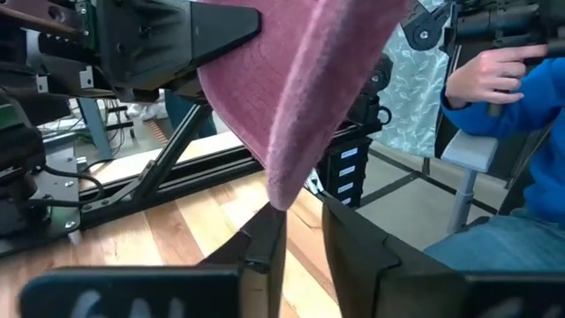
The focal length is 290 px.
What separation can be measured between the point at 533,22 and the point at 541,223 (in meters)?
0.436

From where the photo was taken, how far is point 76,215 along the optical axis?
0.363 metres

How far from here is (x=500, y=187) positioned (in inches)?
71.23

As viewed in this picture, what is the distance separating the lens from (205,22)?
145mm

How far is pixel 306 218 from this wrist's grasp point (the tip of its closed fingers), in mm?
292

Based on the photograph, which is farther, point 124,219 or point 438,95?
point 438,95

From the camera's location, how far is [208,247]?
1.142 feet

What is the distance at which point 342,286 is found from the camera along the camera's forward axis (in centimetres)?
8.0

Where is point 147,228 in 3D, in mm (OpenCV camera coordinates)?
(-182, 89, 379)

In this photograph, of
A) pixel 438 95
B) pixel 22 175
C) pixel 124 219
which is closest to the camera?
pixel 22 175

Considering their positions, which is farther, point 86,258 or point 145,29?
point 86,258

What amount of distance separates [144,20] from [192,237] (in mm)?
275

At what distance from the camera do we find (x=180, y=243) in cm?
35.4

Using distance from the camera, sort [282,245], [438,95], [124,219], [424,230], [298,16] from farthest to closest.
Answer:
1. [438,95]
2. [424,230]
3. [124,219]
4. [298,16]
5. [282,245]

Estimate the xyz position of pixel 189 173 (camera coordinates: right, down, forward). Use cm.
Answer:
(-15.7, 2.0, 47.1)

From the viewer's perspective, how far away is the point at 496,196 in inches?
68.18

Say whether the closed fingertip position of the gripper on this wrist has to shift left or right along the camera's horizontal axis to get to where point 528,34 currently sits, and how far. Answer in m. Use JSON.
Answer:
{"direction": "right", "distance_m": 0.324}

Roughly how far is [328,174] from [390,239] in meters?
0.516

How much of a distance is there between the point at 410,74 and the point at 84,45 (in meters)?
2.276

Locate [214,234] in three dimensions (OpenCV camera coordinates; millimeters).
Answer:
(-90, 94, 368)

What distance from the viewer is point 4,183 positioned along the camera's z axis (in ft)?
1.011

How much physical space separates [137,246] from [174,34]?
291 millimetres

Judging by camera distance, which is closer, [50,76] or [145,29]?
[145,29]

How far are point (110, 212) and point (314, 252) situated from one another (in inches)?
10.95

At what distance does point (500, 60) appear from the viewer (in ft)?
1.381

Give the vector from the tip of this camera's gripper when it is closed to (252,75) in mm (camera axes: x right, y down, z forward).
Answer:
(-27, -64, 39)

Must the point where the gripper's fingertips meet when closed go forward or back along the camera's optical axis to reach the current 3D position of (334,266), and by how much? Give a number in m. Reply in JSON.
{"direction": "back", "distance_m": 0.022}
